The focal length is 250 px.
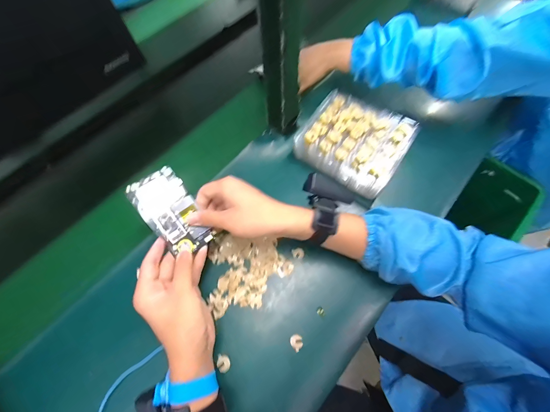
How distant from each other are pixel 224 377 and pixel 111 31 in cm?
73.0

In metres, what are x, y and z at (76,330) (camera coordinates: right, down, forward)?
(-0.306, 0.192, 0.381)

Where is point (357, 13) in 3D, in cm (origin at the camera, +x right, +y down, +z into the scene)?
(36.9, -86.6, 111.5)

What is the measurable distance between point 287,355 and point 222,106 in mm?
602

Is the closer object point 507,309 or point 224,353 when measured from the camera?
point 507,309

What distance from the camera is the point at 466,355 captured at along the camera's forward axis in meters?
0.42

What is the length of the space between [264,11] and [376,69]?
23.7cm

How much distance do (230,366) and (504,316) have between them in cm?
32.9

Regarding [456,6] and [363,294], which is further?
[456,6]

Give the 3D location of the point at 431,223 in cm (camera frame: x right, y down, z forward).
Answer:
(20.9, 2.4, 33.2)

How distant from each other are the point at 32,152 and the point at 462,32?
0.79 m

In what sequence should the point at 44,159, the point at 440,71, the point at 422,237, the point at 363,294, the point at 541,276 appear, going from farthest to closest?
the point at 44,159
the point at 440,71
the point at 363,294
the point at 422,237
the point at 541,276

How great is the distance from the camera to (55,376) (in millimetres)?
346

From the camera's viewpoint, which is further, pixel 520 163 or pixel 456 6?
pixel 456 6

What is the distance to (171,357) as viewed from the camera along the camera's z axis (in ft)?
0.93

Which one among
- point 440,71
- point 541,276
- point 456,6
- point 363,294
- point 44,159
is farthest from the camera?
point 456,6

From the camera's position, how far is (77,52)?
52.6 cm

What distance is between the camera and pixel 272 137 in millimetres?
499

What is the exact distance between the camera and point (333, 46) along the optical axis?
0.50 m

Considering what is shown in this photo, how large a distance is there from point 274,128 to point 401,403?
1.758 feet

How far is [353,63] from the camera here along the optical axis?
18.20 inches

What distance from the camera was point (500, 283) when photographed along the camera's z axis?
262 millimetres

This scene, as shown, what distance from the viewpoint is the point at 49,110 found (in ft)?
1.66
